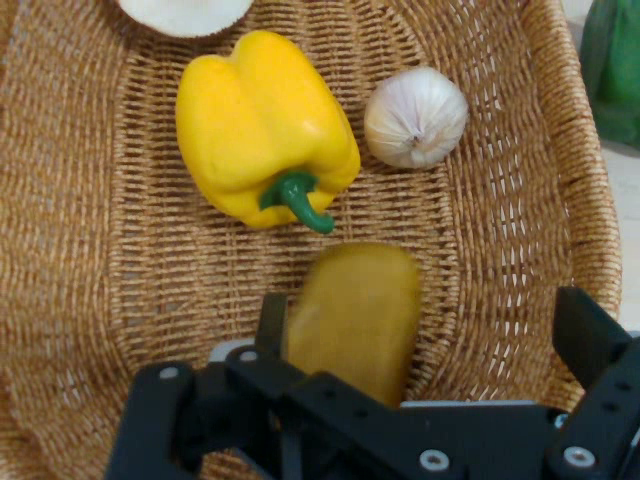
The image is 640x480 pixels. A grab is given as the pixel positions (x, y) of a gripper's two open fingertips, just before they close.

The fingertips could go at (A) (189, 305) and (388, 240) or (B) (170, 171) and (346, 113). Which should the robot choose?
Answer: B

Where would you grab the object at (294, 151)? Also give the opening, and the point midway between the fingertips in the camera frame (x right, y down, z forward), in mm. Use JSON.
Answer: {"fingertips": [[167, 156], [361, 123]], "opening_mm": 90, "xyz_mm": [-25, -46, 277]}

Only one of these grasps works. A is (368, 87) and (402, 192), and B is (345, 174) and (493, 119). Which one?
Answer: A

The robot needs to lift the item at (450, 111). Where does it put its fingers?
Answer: [[403, 63], [417, 207]]

